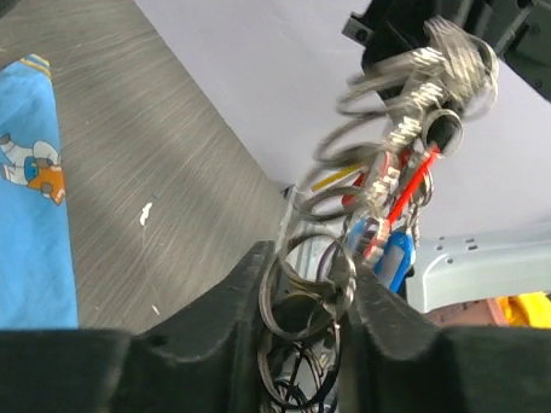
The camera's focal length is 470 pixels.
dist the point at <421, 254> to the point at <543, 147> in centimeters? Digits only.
38.8

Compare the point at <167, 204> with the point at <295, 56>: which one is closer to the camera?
point at <167, 204>

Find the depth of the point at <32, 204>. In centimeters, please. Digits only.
31.3

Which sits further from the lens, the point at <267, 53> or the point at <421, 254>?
point at <267, 53>

